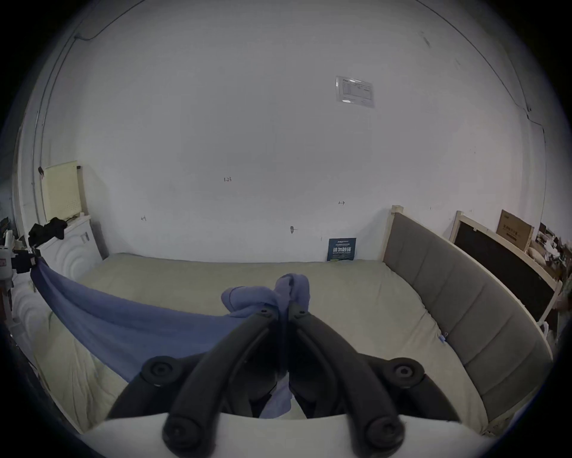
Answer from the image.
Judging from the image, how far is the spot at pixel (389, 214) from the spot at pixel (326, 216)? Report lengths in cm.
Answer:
40.7 cm
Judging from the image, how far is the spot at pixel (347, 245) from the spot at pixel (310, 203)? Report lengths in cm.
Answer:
34.8 cm
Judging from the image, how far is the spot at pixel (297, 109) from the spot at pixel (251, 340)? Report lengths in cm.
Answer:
89.7 cm
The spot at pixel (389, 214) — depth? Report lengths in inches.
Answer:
35.8 in
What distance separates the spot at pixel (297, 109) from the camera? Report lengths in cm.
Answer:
69.3 cm
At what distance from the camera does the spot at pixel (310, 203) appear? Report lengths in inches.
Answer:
34.6 in
